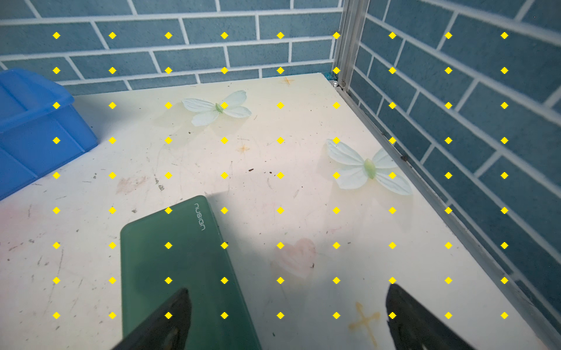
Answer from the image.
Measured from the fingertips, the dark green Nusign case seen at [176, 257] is 4.0 inches away.
